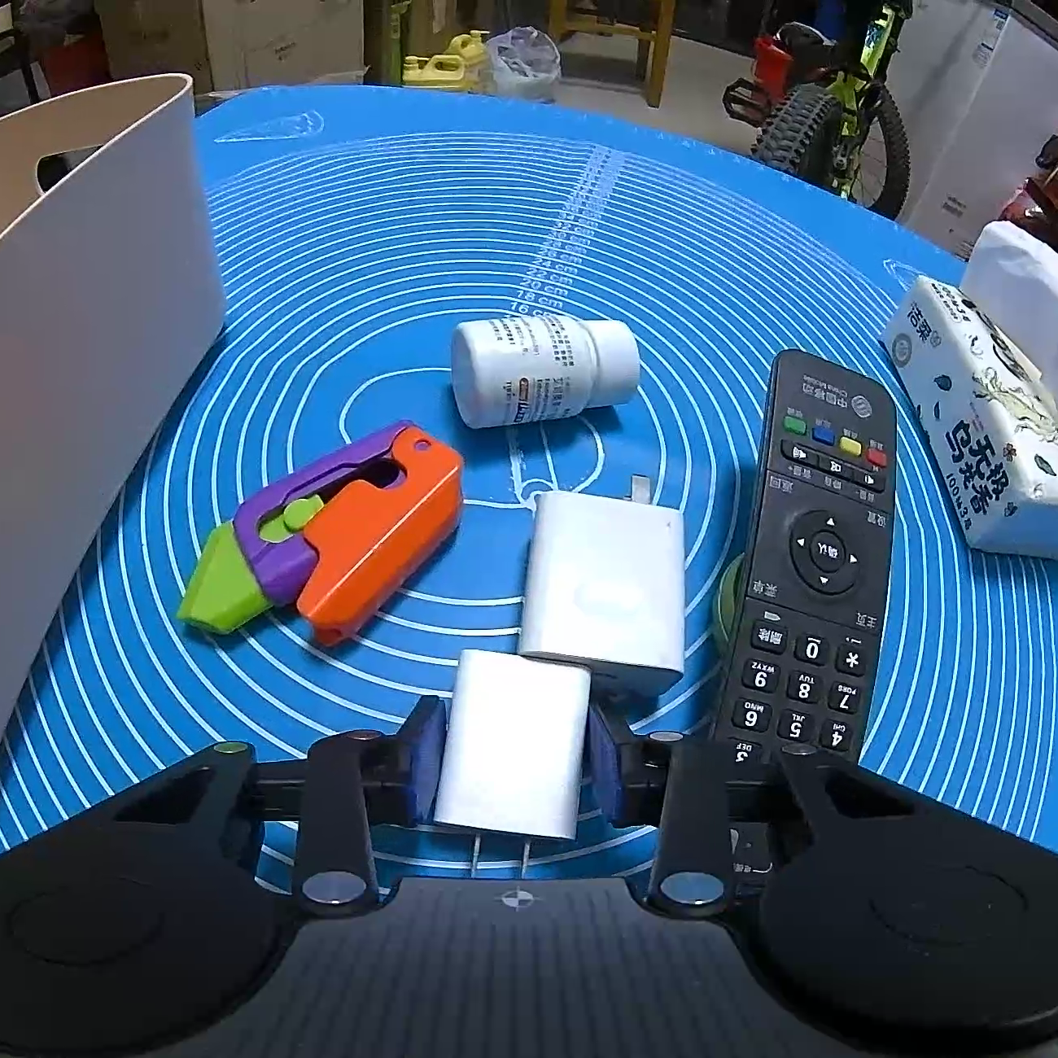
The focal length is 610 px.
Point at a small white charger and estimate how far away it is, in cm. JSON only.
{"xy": [513, 745], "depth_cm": 13.0}
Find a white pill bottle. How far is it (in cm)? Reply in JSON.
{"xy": [541, 371], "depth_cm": 19.0}
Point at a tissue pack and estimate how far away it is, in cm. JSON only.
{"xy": [1009, 416], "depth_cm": 18.5}
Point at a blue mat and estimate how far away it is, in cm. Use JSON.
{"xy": [399, 245], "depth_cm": 26.6}
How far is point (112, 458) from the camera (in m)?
0.175
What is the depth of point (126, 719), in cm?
15.9
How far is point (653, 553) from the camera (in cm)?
16.5
